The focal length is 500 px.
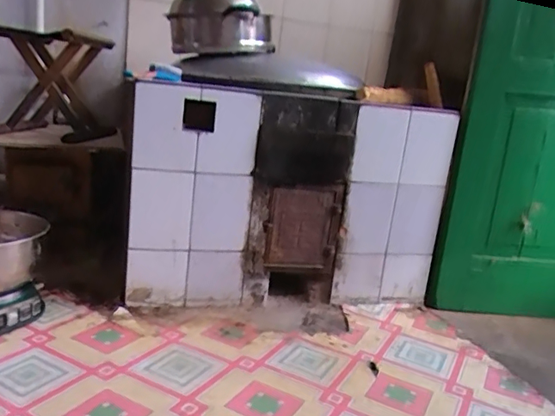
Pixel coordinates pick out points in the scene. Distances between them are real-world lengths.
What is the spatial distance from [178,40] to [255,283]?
2.457 ft

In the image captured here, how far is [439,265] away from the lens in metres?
1.433

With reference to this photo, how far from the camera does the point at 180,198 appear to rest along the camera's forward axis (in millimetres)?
1218

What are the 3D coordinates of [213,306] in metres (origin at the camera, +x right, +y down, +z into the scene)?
(-0.167, 0.257, 1.288)

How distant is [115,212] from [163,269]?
1.503 ft

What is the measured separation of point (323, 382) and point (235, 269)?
15.62 inches

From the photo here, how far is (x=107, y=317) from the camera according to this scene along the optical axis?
1197 mm

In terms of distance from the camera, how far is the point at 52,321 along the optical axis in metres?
1.125

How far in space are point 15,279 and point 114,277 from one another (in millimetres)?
522

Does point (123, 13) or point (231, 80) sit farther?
point (123, 13)

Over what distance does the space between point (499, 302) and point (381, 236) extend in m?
0.385

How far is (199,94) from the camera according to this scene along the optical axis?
1171mm

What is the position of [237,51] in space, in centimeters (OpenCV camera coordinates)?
(-11.8, -46.5, 146.6)

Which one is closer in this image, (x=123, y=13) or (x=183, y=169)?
(x=183, y=169)

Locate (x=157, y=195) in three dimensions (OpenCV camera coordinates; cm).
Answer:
(-29.3, -3.0, 119.1)

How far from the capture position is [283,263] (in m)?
1.351

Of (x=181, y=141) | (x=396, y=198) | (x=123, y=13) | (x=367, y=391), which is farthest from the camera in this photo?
(x=123, y=13)

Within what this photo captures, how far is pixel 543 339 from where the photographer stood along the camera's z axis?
1.287 m

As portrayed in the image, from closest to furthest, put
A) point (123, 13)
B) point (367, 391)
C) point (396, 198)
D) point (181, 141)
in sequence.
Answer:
point (367, 391) → point (181, 141) → point (396, 198) → point (123, 13)

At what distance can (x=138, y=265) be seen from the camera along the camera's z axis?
1.218 metres

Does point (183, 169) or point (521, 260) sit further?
point (521, 260)

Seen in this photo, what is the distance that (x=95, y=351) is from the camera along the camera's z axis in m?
1.029

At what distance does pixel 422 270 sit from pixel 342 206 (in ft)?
1.046
